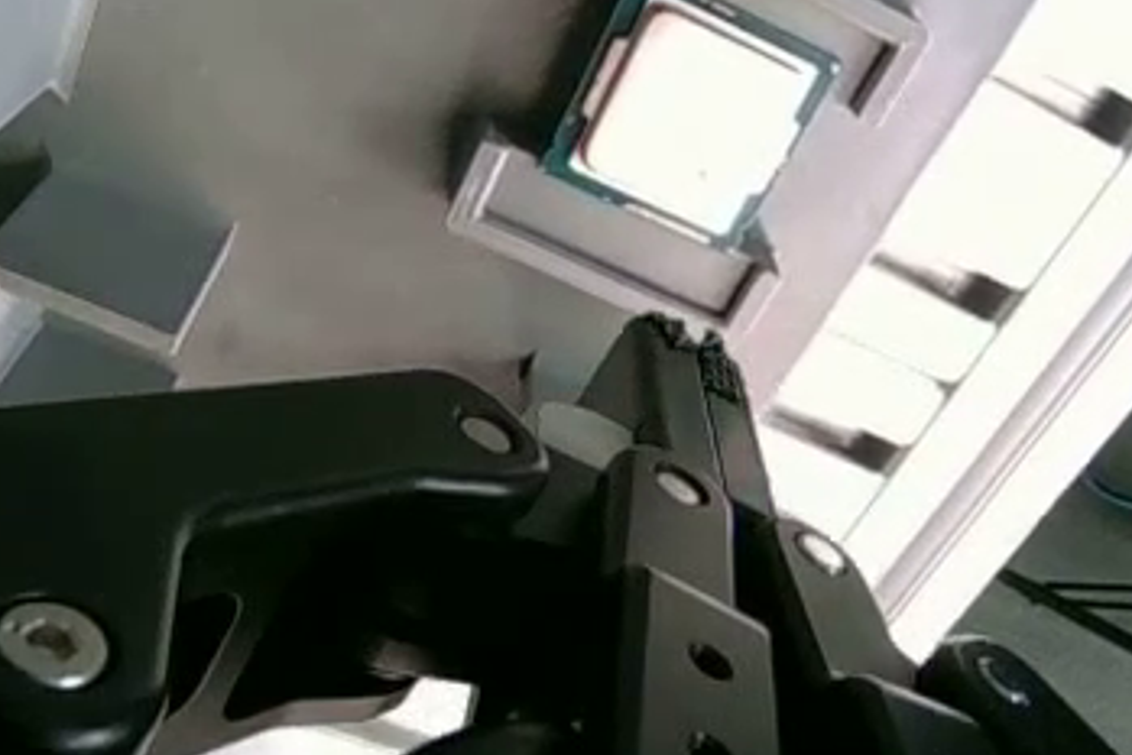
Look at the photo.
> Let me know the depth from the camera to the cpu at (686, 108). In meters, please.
0.210m
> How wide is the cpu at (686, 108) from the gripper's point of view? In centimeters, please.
3.7cm
